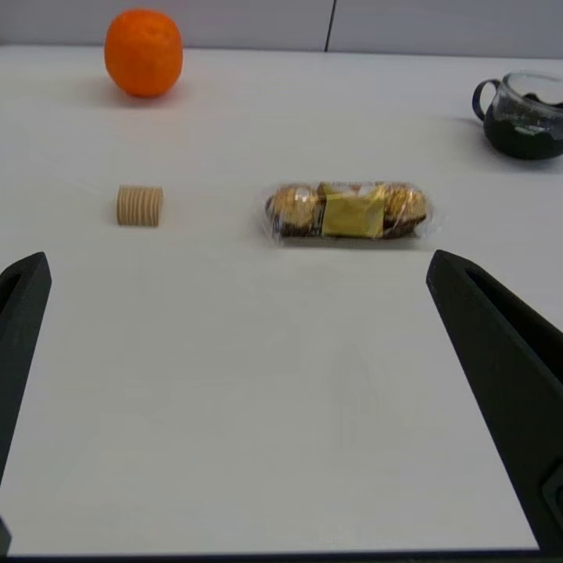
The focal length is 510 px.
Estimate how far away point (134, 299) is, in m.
0.317
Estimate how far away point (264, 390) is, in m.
0.273
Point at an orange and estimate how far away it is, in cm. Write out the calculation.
Position in the image: (143, 52)
Endpoints: (104, 53), (182, 53)
Span in the image = 182 - 104 = 78 px
Actual span: about 7.2 cm
Depth = focal length * actual span / span in the image = 510 * 7.2 / 78 = 47.1 cm
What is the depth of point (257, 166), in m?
0.421
